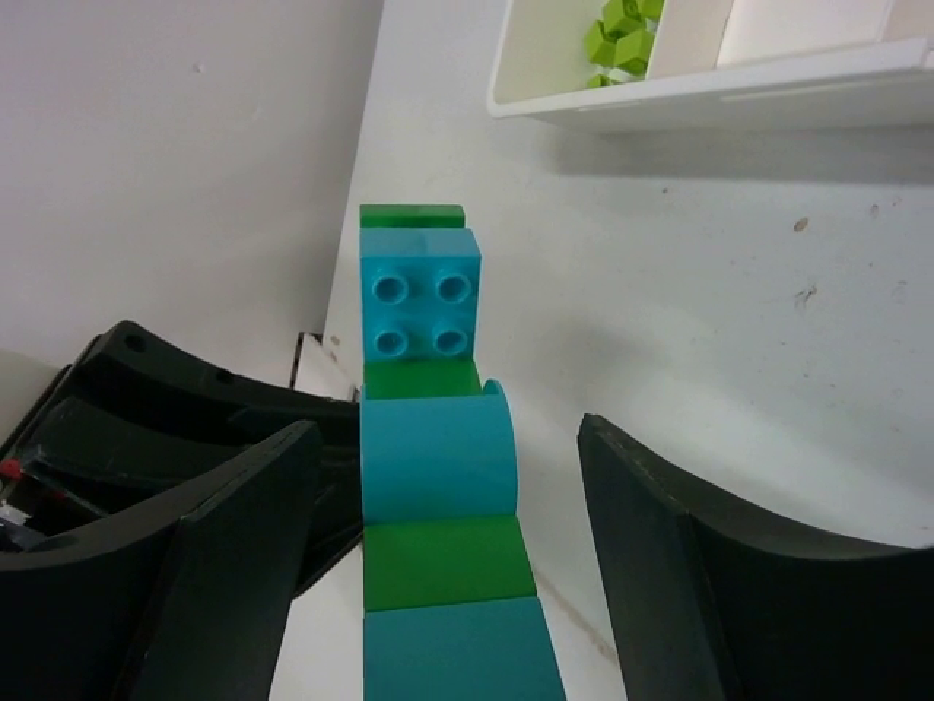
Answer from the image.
Input: Which direction, as seen by the camera, would carry the green brick at x=458, y=561 toward the small yellow-green lego cube at x=634, y=50 rather than away from it: right or left?
Output: right
Input: Suppose the frame gets spun around a half turn. Would the small yellow-green lego cube at x=634, y=50 then be to the left or right of the blue brick at x=419, y=273?
Output: left
Input: Reading the photo as a north-up map, which of the green brick at x=458, y=561 or the small yellow-green lego cube at x=634, y=50 would you reach first when walking in from its northern edge?
Output: the small yellow-green lego cube
